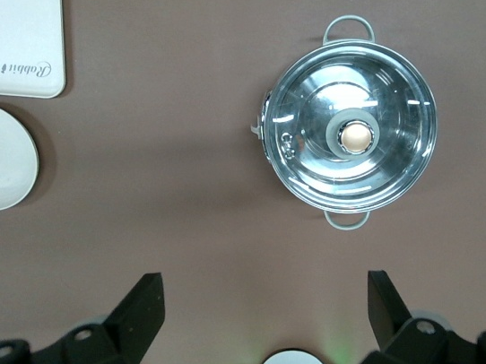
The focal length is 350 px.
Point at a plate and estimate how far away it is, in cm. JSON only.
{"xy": [19, 154], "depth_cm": 62.2}
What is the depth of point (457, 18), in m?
0.57
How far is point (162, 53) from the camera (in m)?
0.59
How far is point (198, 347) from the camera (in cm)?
70.8
